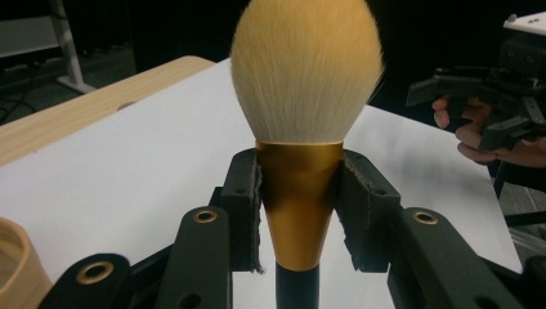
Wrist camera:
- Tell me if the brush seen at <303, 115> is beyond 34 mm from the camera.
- yep
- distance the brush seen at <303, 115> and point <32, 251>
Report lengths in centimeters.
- about 15.8 cm
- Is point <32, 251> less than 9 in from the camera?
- yep
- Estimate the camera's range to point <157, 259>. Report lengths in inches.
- about 2.5 in
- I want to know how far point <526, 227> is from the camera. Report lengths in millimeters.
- about 1216 mm
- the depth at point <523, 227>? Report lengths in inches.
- about 47.6 in
